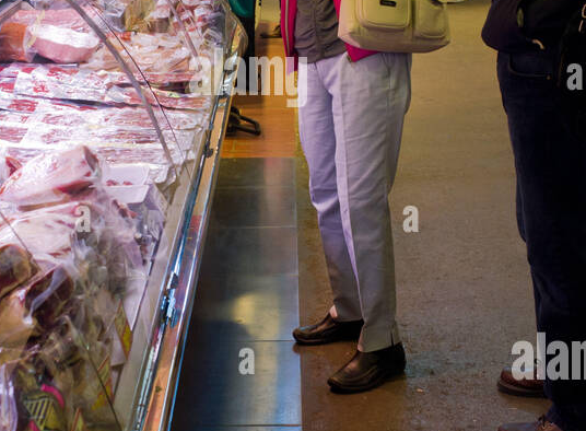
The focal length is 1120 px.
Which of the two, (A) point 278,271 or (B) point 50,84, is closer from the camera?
(B) point 50,84

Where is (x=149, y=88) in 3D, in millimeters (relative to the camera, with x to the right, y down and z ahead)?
(-458, -406, 3526)

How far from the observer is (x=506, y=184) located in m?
5.34

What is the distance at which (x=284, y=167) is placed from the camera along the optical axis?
5571 mm

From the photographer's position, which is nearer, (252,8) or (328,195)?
(328,195)

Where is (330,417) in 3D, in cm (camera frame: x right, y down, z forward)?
(11, 58, 329)

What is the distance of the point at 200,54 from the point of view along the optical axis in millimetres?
4243

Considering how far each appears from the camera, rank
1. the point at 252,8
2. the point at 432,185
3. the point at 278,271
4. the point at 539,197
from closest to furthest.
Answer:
the point at 539,197, the point at 278,271, the point at 432,185, the point at 252,8

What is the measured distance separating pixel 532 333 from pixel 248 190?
1.80m

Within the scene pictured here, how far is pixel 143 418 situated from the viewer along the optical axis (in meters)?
2.15

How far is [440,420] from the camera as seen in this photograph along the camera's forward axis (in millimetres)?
3275

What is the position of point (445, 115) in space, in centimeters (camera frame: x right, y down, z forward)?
(90, -59, 661)

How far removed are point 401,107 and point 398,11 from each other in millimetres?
342

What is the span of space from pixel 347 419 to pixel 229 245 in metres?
1.41

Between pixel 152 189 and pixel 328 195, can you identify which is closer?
pixel 152 189

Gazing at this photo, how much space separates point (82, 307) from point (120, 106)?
1.29 m

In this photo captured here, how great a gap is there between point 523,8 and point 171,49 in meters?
1.62

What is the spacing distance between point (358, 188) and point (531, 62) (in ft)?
2.36

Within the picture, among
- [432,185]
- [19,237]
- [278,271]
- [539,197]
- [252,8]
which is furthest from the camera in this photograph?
[252,8]

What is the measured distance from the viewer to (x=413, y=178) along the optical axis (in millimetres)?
5460

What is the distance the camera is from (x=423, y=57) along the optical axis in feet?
27.2

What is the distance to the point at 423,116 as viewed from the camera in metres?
6.60

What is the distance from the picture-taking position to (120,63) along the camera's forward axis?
3.27 m
